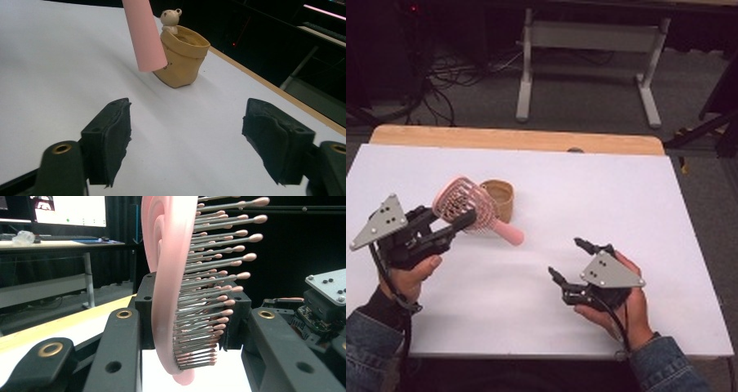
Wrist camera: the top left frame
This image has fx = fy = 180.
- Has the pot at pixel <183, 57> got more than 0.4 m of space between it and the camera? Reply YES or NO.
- NO.
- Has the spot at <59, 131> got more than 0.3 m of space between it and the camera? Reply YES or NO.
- NO.
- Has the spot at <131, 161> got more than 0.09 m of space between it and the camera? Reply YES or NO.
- YES.
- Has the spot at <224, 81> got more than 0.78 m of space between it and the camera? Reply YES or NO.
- NO.
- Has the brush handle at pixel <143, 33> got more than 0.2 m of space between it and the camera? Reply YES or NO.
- NO.
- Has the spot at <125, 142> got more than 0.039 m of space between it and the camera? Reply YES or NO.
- YES.
